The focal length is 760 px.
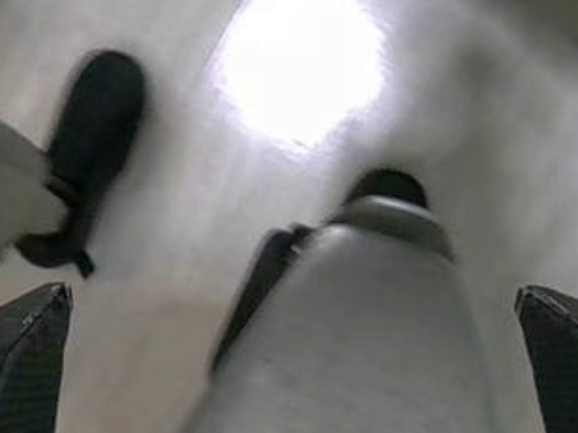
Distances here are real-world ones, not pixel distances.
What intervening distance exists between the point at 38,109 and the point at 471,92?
348 mm

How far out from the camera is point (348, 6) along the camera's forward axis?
0.599m

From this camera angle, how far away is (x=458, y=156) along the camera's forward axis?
611mm

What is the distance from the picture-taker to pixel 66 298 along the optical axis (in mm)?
110

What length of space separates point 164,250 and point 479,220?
0.256 meters

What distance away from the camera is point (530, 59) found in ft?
1.965

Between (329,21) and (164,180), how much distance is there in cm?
18.4

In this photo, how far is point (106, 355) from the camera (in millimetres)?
656

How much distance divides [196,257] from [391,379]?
0.487 meters

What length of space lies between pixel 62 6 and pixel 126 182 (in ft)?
0.495

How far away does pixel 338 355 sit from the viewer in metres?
0.175

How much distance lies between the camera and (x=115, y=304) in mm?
649

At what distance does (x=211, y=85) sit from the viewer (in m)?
0.616

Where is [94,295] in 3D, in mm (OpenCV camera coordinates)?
(-166, 68, 648)

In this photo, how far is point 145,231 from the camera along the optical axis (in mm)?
641

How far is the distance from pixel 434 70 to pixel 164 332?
0.308 metres

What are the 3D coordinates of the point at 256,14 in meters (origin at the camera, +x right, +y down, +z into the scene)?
(-0.027, -0.157, 0.603)

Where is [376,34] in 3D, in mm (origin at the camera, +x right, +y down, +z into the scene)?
(66, -139, 602)
